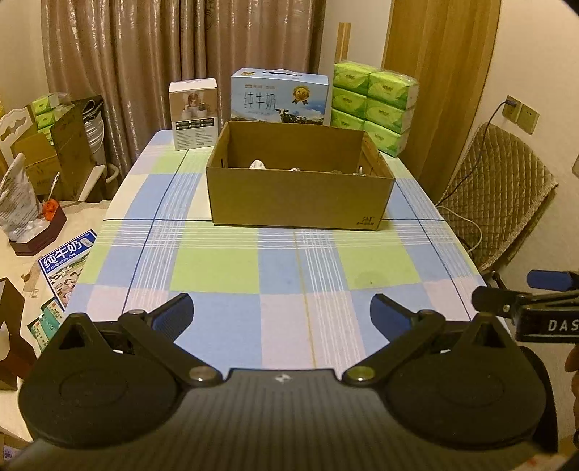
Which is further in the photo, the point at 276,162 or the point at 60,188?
the point at 60,188

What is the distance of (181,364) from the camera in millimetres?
63

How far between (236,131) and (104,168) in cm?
116.0

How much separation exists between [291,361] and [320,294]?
125 mm

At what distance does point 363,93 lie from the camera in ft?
2.408

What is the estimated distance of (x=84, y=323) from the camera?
0.233 ft

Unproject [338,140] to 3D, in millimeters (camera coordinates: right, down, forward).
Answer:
(135, -218, 618)

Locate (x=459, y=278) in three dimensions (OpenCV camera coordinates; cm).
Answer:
(35.8, 9.5, 45.5)

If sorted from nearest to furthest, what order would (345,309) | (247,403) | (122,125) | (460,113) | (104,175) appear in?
(247,403) → (345,309) → (460,113) → (104,175) → (122,125)

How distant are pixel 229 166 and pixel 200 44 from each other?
1112mm

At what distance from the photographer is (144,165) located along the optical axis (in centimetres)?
66.2

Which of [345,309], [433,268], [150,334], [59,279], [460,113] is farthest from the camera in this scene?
[460,113]

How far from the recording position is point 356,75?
0.713 metres

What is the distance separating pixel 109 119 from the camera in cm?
137.0

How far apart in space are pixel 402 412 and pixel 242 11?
168.8 centimetres

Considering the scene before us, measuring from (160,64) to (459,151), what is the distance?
167.2 cm

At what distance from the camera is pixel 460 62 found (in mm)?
705

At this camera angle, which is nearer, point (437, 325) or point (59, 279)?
point (437, 325)

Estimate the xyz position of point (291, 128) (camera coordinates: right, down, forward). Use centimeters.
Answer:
(2.1, -23.7, 59.7)

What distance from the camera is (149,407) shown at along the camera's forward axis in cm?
4.4

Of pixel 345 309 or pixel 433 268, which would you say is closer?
pixel 345 309

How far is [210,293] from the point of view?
0.408 m

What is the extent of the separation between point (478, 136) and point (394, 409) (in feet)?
3.757
